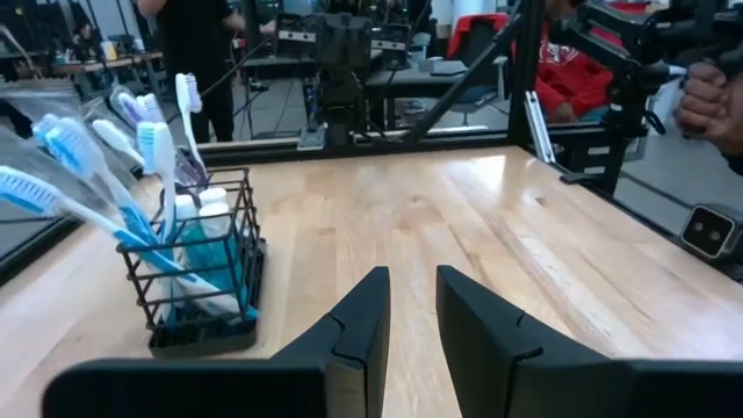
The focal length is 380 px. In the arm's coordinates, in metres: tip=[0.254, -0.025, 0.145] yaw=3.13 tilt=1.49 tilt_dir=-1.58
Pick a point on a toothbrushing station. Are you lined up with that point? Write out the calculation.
Toothbrushing station: pixel (200, 294)
Where the gripper would land if lowered straight down: below the image
Gap right in the image ≈ -0.146 m
Gap up in the image ≈ 0.136 m
Image right, in the arm's axes = (cos(yaw), sin(yaw)) = (cos(3.13), sin(3.13)) = (-1.000, 0.012)
Image up, in the arm's axes = (-sin(yaw), cos(yaw)) = (-0.012, -1.000)
Move = gap right × image right + gap up × image up = -0.146 × (-1.000, 0.012) + 0.136 × (-0.012, -1.000) = (0.144, -0.138) m
Target = tip + move = (0.254, -0.025) + (0.144, -0.138) = (0.398, -0.163) m
Length of the move = √(0.144² + (-0.138)²) = 0.199 m
Lined up (within 0.02 m)? 0.199 ≥ 0.02, so no
